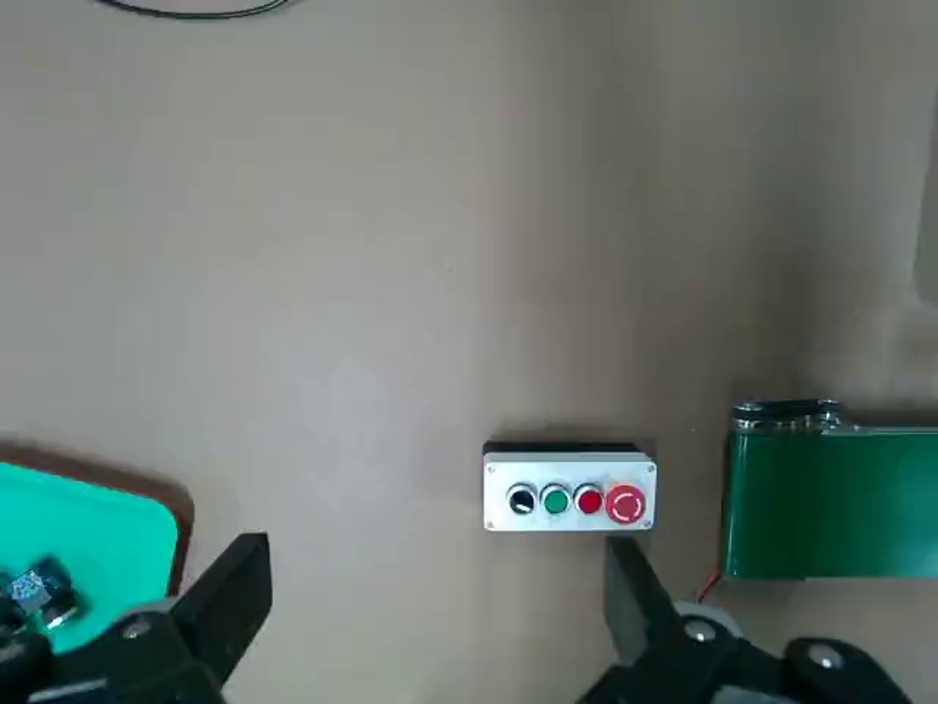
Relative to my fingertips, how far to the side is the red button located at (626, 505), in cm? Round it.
right by 15 cm

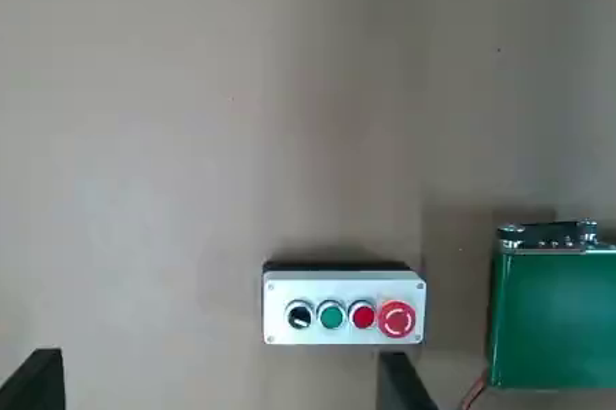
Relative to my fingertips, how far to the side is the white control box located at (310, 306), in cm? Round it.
right by 6 cm

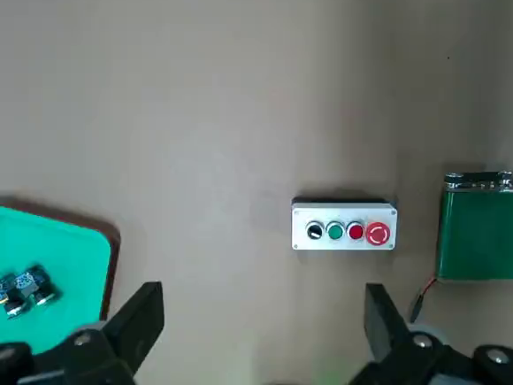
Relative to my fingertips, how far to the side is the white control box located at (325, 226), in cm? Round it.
right by 7 cm

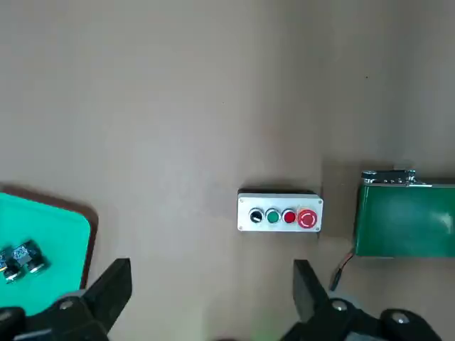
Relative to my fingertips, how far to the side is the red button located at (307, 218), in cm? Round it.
right by 16 cm

